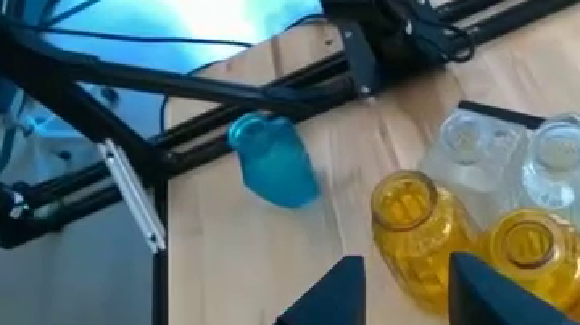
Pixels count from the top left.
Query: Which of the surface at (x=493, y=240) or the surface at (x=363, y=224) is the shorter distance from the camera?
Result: The surface at (x=493, y=240).
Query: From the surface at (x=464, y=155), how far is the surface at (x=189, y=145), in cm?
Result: Approx. 52.1 cm.
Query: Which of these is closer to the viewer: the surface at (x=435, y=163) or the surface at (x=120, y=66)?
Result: The surface at (x=435, y=163).
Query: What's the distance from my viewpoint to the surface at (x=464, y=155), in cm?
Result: Approx. 30.0 cm.
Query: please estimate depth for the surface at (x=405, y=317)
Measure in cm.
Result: Approx. 34.8 cm.
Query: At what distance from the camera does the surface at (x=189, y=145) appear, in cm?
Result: Approx. 76.1 cm.
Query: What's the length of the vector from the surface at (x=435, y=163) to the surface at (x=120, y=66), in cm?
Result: Approx. 42.3 cm.
